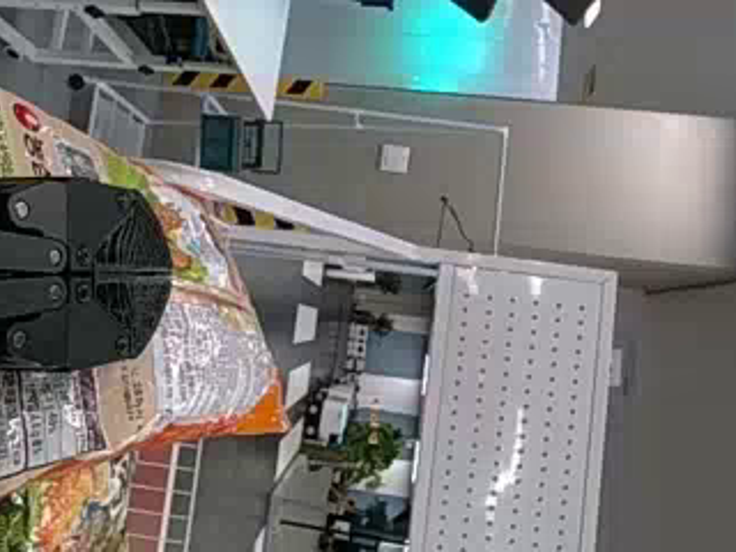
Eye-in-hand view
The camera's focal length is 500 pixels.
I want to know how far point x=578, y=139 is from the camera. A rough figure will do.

225 centimetres

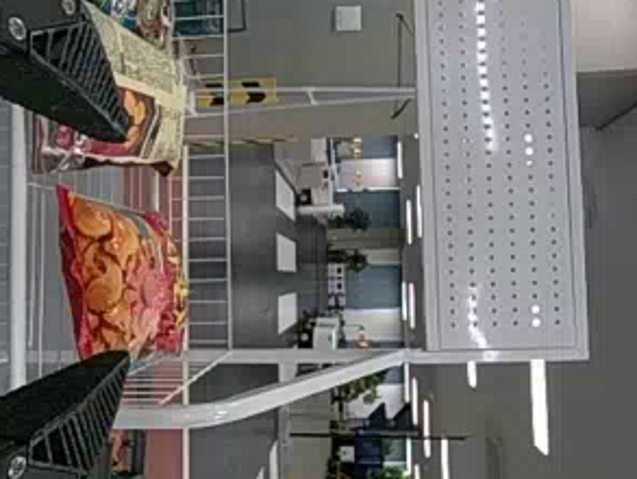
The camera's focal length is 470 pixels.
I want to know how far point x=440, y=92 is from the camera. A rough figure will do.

59 centimetres

